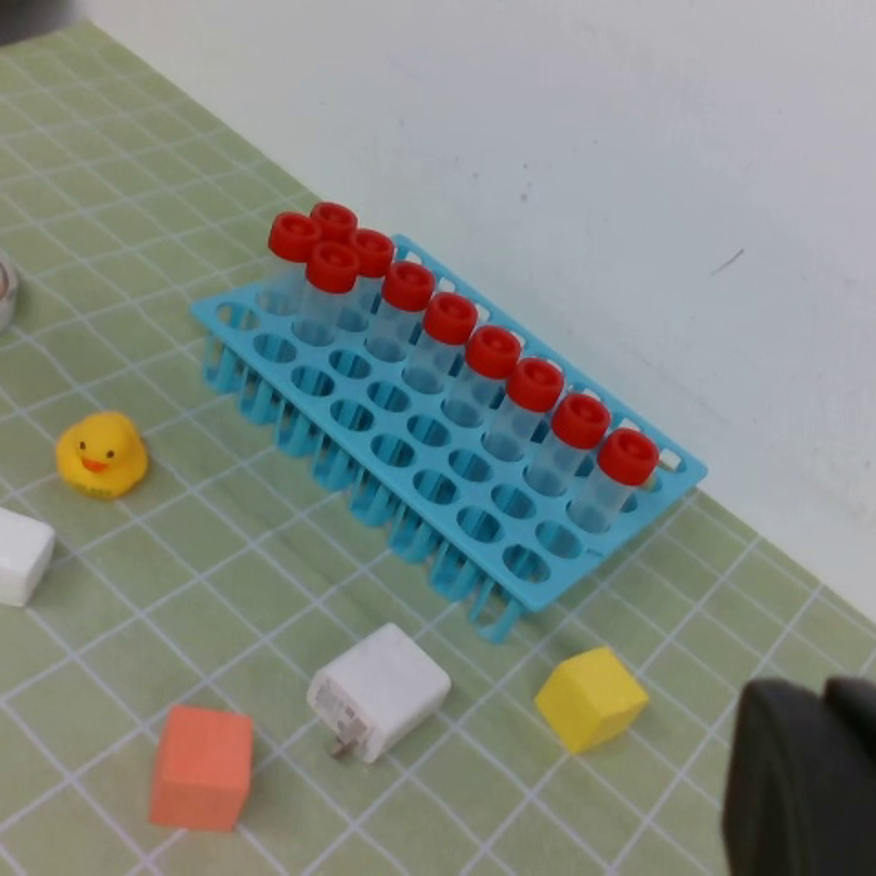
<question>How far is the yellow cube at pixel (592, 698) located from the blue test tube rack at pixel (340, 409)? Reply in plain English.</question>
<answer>Between the yellow cube at pixel (592, 698) and the blue test tube rack at pixel (340, 409), the distance is 0.217 m.</answer>
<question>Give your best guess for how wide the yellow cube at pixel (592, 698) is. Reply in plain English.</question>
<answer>The span of the yellow cube at pixel (592, 698) from edge to edge is 0.047 m.</answer>
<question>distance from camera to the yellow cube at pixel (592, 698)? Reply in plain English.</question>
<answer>The photo places the yellow cube at pixel (592, 698) at a depth of 0.543 m.</answer>
